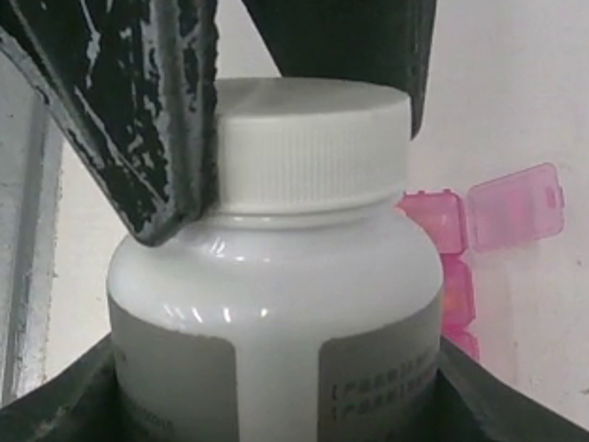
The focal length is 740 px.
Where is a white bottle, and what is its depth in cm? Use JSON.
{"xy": [278, 331], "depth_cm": 9.1}
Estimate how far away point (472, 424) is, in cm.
9.6
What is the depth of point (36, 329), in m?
0.32
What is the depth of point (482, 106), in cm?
32.9
